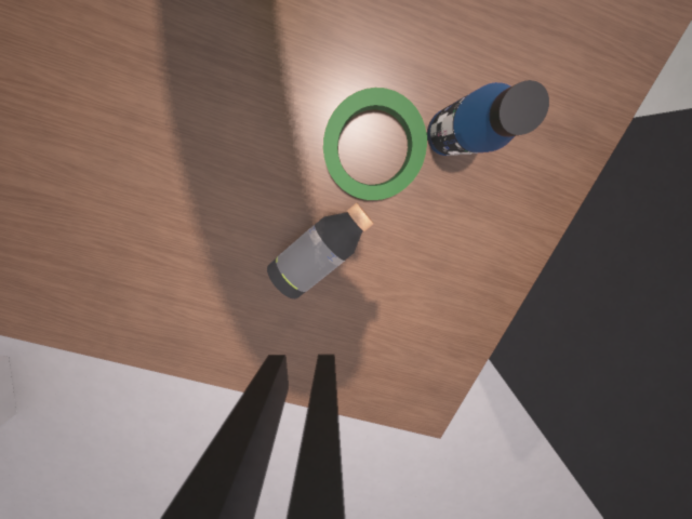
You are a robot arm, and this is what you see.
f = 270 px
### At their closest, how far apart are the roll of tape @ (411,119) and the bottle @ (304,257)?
5 mm

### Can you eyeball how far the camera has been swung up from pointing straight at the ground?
20 degrees

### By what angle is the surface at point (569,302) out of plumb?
0 degrees

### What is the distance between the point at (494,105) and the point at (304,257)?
203 mm

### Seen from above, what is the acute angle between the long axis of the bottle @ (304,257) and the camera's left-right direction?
40 degrees

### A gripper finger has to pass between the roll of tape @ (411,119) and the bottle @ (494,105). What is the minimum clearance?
6 mm

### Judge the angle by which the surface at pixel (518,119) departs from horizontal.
0 degrees

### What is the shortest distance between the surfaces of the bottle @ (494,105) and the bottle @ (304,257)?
98 mm

